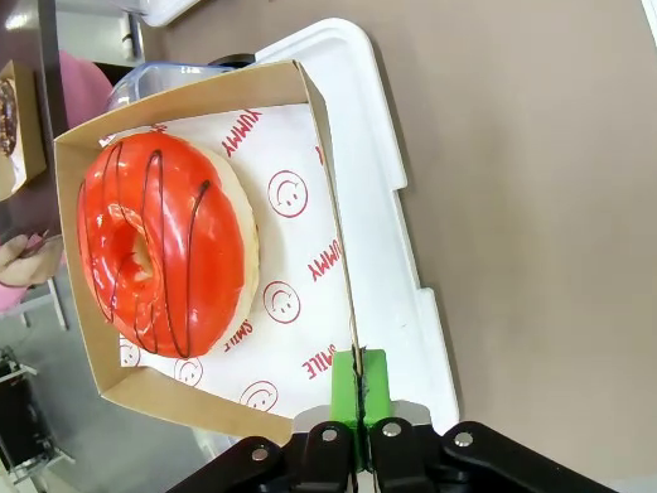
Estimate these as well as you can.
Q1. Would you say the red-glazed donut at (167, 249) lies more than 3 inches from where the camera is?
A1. yes

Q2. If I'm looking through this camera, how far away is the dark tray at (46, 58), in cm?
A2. 40.8 centimetres

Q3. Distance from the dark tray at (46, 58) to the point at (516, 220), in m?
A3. 0.520 metres

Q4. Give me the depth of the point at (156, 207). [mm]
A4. 149 millimetres

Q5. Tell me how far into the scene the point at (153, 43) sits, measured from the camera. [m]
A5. 0.569 metres

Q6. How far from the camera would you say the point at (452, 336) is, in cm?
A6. 44.9 centimetres

